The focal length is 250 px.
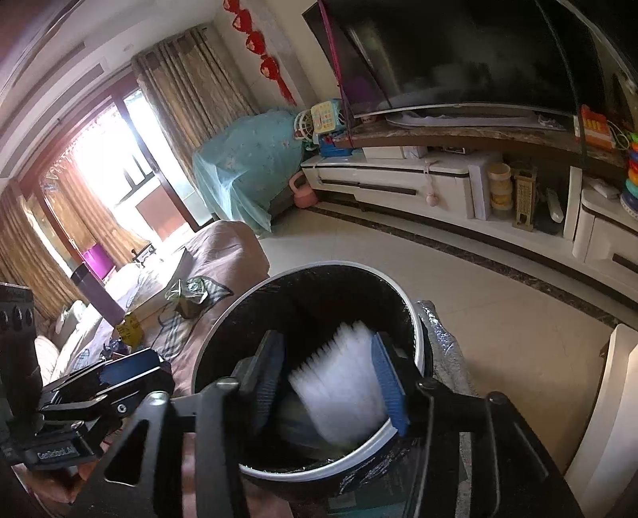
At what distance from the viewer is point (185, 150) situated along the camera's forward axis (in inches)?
72.53

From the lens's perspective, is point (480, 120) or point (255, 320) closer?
point (255, 320)

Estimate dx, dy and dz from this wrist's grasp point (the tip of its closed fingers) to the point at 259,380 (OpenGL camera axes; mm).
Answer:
(-24, -2, 47)

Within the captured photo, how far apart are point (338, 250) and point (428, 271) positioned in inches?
18.63

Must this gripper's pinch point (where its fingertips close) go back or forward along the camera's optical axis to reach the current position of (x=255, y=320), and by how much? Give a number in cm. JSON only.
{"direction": "forward", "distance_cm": 13.1}

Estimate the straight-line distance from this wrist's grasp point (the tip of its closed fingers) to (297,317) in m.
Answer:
0.147

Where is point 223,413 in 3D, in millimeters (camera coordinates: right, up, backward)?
(-30, -41, -61)

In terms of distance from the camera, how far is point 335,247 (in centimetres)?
121.6

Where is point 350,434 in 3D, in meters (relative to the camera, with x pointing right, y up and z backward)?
(0.017, -0.105, -0.136)

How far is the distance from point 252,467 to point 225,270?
330 millimetres

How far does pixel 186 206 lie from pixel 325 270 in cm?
255.0

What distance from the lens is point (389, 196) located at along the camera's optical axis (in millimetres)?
1070

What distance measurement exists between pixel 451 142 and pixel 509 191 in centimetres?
25.6

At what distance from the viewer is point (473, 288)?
0.707 metres

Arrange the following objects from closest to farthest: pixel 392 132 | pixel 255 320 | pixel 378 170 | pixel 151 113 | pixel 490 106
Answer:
1. pixel 255 320
2. pixel 490 106
3. pixel 392 132
4. pixel 378 170
5. pixel 151 113

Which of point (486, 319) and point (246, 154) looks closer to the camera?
point (486, 319)

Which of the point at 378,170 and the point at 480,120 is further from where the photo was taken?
the point at 378,170

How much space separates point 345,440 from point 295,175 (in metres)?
1.655

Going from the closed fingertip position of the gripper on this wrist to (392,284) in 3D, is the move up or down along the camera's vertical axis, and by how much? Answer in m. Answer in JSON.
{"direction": "up", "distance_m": 0.029}

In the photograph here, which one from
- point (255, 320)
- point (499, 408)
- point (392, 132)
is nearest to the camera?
point (499, 408)

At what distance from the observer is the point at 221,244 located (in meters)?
0.533

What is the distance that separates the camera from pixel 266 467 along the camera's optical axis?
12.4cm

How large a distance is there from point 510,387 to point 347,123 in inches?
54.63

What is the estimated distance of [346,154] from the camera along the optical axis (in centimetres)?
122.3

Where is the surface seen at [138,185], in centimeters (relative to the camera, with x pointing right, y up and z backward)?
(-274.0, 132.6, -270.7)

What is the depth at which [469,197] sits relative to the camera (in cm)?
72.9

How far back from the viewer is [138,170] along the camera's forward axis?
2632 mm
